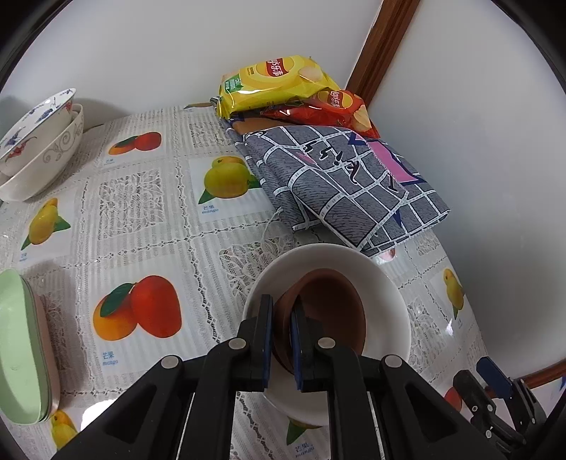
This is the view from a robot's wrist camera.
Operator: Along the viewing direction, how far away is point 414,224, in mm? Digits only.
Robot: 252
Operator: Okay, how far behind point 380,246 does point 218,70 sit, in mm? Digits only.
Robot: 78
Operator: Out of point 100,291 and point 305,355, which one is the farther away?
Robot: point 100,291
Operator: ok so point 439,166 and point 187,408, which one is further away from the camera in this shot
Robot: point 439,166
